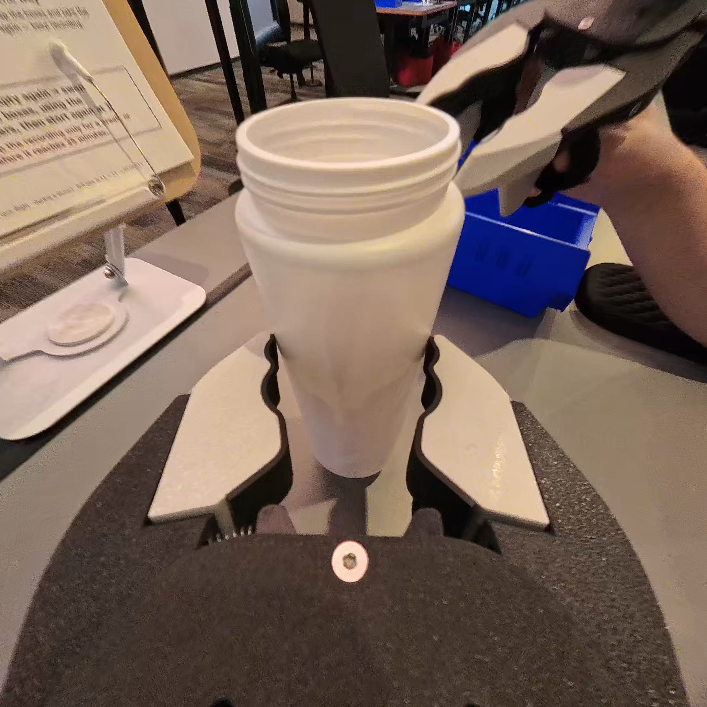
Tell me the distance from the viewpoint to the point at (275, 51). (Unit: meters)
about 2.306 m
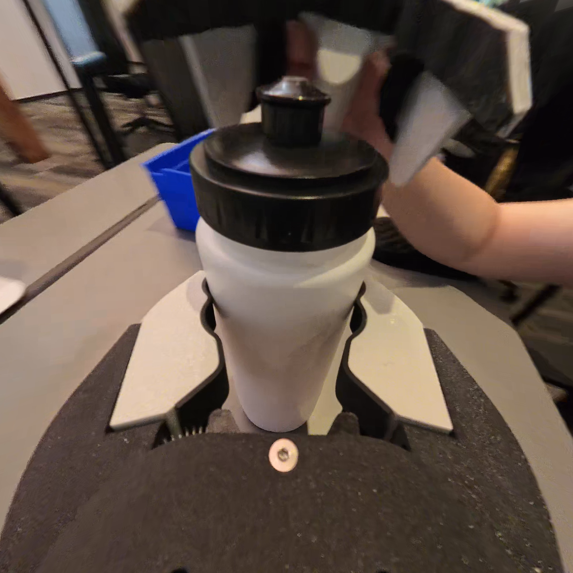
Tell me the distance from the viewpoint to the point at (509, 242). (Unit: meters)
about 0.290 m
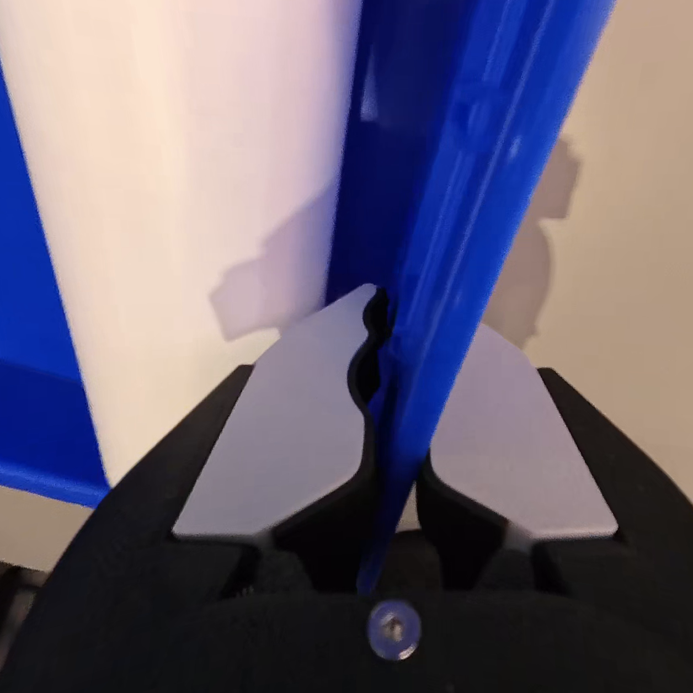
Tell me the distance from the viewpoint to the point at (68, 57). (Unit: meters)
about 0.086 m
